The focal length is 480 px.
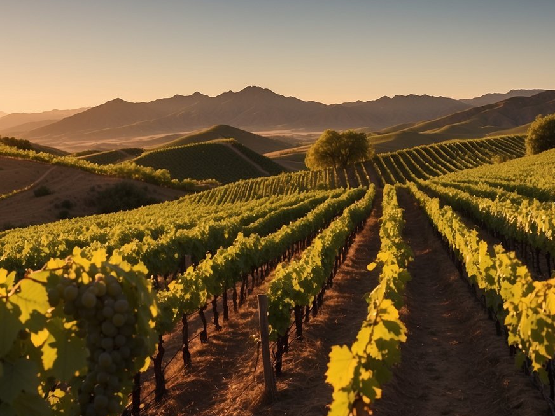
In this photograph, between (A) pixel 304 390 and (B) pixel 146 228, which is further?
(B) pixel 146 228

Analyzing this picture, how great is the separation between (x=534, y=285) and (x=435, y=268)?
11099mm

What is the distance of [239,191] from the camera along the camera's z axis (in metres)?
53.1

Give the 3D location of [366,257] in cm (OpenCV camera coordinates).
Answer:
(336, 193, 1908)

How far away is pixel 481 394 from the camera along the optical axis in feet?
24.7

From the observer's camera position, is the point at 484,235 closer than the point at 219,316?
No

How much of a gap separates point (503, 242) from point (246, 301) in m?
11.4

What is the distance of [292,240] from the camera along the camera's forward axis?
1768 centimetres

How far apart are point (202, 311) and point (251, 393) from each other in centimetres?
277

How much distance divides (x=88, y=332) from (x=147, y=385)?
6.42m

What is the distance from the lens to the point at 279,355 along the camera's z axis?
27.6 feet

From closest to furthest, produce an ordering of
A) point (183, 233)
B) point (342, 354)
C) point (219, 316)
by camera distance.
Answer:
1. point (342, 354)
2. point (219, 316)
3. point (183, 233)

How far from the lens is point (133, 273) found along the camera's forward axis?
2.79 meters

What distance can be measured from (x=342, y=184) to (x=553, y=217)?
168ft

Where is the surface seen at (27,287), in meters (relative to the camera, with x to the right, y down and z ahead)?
(-1.30, 0.42, 2.37)

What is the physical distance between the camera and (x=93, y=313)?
8.64 ft

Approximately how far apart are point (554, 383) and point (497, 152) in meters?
81.4

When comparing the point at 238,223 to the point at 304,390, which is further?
the point at 238,223

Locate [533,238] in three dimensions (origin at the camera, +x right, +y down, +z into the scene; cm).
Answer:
(682, 83, 1386)

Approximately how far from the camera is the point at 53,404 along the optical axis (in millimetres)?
3883

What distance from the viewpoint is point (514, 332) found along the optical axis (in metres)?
6.94

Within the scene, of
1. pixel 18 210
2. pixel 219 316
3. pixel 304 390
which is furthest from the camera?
pixel 18 210

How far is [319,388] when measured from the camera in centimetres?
766
